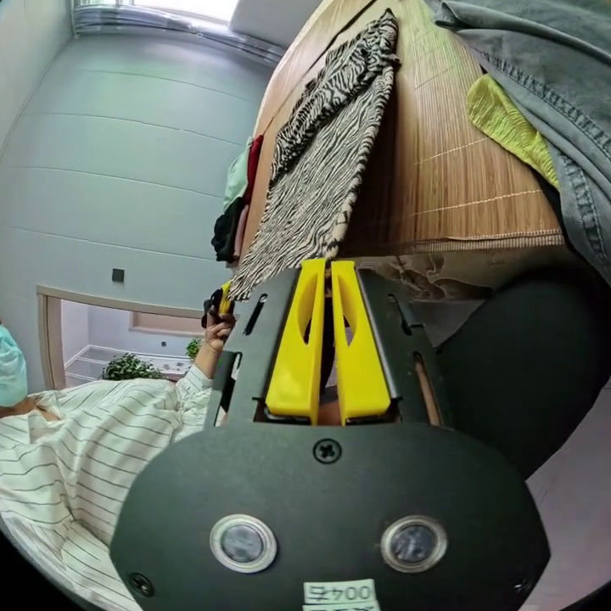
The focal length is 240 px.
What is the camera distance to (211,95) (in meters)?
1.38

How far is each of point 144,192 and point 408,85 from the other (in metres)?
1.84

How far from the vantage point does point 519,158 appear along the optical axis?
10.8 centimetres

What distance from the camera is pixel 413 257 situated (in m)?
0.23

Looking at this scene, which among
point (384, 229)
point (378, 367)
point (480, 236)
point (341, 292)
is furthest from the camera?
point (384, 229)

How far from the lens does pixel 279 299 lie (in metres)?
0.10

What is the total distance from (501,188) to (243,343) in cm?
20.8

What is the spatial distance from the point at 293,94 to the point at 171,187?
4.113ft

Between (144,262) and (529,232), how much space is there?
193.0 cm

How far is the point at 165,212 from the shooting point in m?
1.49

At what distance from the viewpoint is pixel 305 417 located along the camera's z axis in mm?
64

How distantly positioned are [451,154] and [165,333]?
4.69 meters

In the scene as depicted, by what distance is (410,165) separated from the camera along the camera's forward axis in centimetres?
21.7

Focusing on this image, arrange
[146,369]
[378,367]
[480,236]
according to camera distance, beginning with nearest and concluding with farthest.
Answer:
[378,367] → [480,236] → [146,369]

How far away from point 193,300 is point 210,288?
0.16 meters

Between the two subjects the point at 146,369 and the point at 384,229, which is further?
the point at 146,369

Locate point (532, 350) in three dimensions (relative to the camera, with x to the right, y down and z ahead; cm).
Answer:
(15.6, 3.8, 11.6)

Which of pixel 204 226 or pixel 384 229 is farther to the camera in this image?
pixel 204 226

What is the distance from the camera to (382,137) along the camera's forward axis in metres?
0.25

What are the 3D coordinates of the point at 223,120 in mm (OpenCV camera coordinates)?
(-716, -1443, 1485)

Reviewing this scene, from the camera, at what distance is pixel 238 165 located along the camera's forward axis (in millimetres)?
1031

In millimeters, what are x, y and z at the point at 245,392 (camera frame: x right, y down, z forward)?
(-18, 26, 68)

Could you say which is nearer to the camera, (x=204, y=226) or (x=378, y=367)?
(x=378, y=367)
